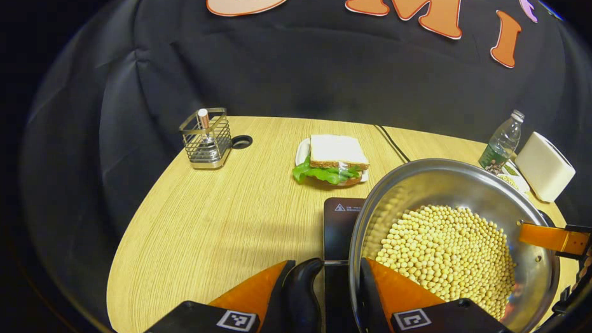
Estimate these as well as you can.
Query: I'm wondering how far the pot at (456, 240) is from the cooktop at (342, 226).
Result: 0.119 m.
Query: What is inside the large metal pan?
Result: A large quantity of small, round, pale yellow beans is inside the metal pan.
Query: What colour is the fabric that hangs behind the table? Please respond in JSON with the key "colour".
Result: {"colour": "black"}
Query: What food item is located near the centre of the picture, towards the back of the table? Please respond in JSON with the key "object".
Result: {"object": "sandwich"}
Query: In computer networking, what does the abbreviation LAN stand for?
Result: Local area network
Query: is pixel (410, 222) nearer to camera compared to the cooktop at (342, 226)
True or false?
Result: True.
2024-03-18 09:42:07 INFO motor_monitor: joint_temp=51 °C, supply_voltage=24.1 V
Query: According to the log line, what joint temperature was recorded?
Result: The recorded joint temperature was 51 °C.
